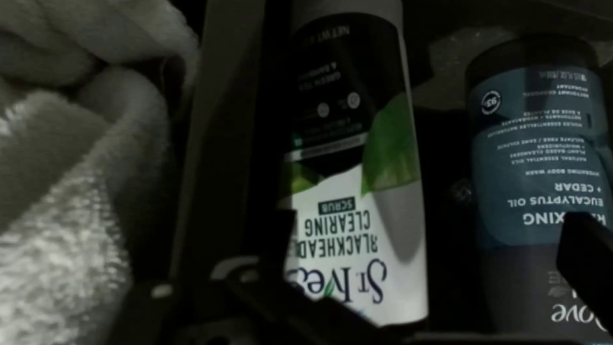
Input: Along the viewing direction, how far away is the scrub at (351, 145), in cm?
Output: 16.9 cm
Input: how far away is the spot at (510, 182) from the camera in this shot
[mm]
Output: 206 mm
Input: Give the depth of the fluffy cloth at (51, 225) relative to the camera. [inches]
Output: 4.4 in
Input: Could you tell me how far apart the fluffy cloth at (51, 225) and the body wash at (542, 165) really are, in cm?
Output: 18.0 cm
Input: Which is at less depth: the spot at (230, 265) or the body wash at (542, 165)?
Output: The spot at (230, 265)
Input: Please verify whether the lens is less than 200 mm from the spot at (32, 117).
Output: Yes
